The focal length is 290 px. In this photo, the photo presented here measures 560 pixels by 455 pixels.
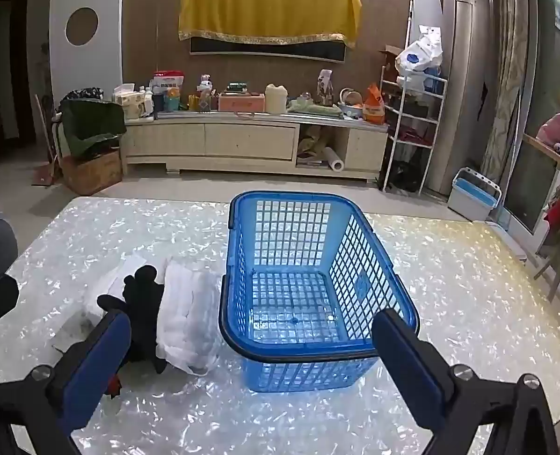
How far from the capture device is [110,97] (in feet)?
5.501

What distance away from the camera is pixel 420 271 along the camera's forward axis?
1.651 feet

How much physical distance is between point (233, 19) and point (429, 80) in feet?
4.253

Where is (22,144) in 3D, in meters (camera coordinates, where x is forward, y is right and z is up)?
(2.314, -3.099, 1.029)

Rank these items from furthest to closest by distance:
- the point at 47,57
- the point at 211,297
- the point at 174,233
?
the point at 47,57
the point at 174,233
the point at 211,297

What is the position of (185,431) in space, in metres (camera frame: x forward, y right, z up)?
(0.236, -0.095, -0.219)

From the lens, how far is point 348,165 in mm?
1813

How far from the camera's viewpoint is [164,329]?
29.6 cm

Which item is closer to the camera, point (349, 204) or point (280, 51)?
point (349, 204)

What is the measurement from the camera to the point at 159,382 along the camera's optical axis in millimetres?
280

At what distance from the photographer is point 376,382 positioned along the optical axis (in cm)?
31.0

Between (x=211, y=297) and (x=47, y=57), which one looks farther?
(x=47, y=57)

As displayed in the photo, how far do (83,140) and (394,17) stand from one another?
2.140 m

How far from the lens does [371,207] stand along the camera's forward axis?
5.388ft

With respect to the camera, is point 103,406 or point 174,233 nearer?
point 103,406

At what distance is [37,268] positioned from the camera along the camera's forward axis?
0.387 metres

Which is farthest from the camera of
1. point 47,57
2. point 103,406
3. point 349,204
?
point 47,57

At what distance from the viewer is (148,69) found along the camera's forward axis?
64.68 inches

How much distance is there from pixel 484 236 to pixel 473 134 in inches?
58.71

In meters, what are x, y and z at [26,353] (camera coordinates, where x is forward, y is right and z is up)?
(0.250, -0.347, -0.179)

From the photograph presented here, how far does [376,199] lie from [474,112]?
1.008 meters

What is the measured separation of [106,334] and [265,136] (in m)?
1.687

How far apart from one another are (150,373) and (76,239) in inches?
13.78
